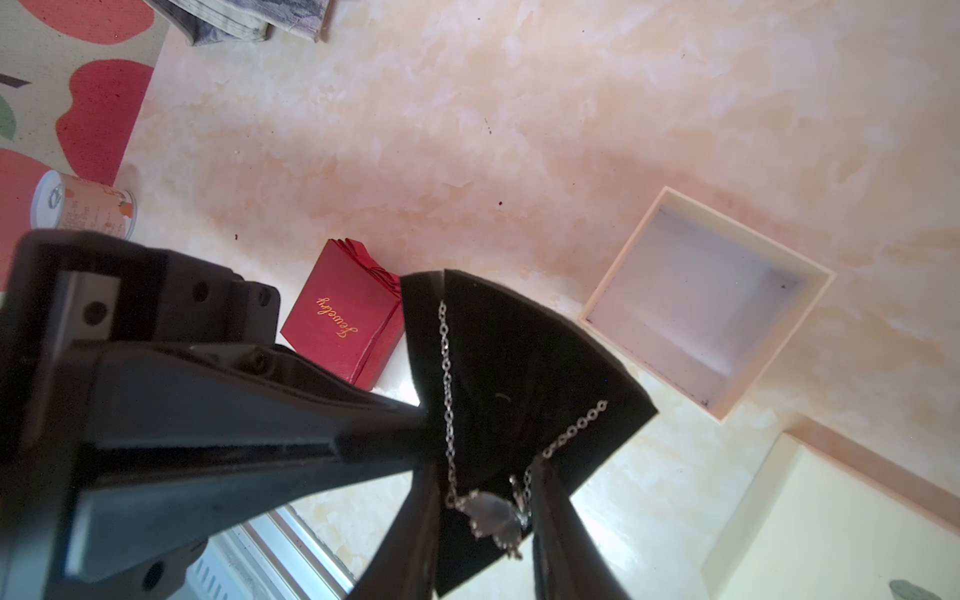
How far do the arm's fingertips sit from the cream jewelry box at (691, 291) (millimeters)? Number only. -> 172
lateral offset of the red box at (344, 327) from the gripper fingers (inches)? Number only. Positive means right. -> -4.0
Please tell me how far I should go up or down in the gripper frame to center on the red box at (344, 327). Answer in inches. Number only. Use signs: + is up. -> -1.8
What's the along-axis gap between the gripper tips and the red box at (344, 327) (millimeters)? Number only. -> 146
